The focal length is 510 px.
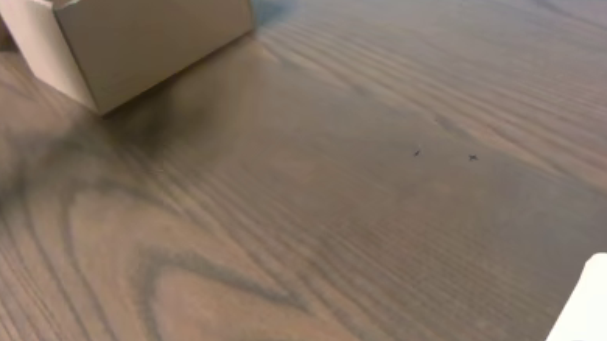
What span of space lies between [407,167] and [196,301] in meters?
0.167

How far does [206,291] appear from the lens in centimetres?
29.0

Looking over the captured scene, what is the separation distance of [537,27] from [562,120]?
0.151 meters

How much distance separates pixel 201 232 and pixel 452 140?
189 millimetres

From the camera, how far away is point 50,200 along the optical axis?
1.219ft

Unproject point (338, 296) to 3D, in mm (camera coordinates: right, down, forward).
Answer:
(19, 70, 276)

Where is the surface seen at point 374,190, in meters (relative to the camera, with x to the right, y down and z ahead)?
(0.047, 0.014, 0.337)

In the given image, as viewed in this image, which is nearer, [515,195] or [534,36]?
[515,195]

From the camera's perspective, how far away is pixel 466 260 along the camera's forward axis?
0.284m

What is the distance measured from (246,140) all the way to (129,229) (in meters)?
0.112

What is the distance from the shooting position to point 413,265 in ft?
0.940

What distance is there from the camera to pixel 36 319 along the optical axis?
0.289m

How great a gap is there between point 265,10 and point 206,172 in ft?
0.920

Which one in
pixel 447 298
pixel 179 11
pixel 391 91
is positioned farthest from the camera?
pixel 179 11

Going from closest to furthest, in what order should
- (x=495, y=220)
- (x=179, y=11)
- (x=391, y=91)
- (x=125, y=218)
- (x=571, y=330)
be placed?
(x=571, y=330) → (x=495, y=220) → (x=125, y=218) → (x=391, y=91) → (x=179, y=11)

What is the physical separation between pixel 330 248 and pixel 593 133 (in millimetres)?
209

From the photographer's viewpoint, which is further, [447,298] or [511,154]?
[511,154]

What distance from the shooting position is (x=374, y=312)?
0.873ft

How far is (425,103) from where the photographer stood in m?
0.406

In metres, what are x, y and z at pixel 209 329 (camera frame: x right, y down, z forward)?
(-0.051, 0.086, 0.270)

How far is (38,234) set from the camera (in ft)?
1.132

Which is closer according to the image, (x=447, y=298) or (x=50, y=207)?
(x=447, y=298)

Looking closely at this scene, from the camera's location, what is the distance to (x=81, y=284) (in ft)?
1.002
